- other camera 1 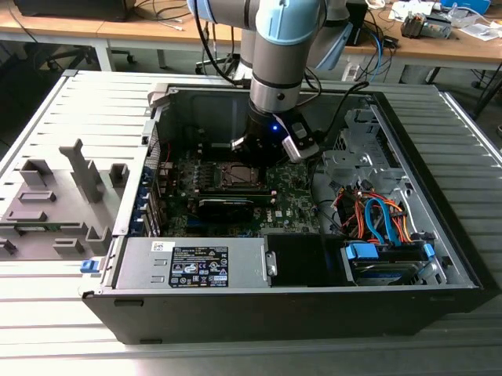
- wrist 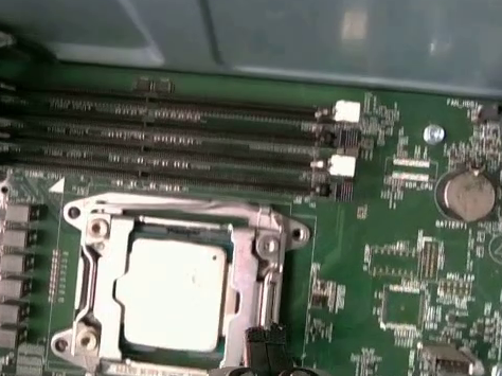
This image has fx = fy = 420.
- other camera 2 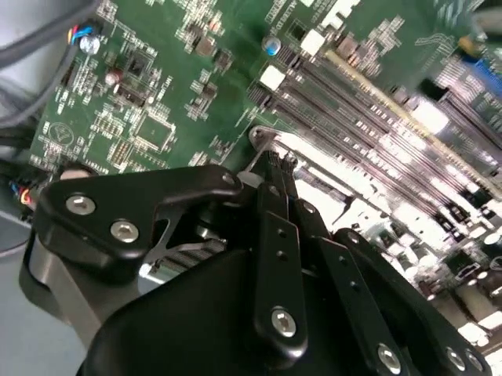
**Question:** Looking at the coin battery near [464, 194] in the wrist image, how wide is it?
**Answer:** The physical width of the coin battery near [464, 194] in the wrist image comes out to 2.3 centimeters.

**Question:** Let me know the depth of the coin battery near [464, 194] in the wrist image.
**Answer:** The coin battery near [464, 194] in the wrist image sits 16.6 centimeters from the camera.

